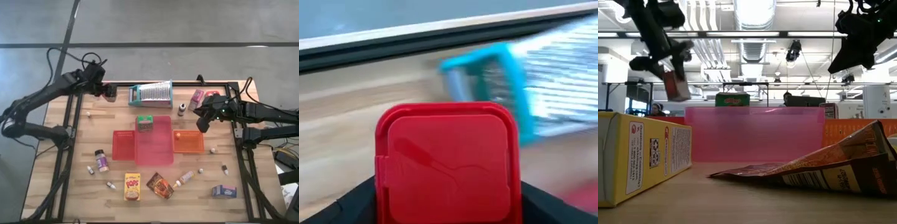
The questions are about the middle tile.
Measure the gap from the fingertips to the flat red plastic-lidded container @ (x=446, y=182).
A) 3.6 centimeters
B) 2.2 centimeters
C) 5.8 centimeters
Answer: A
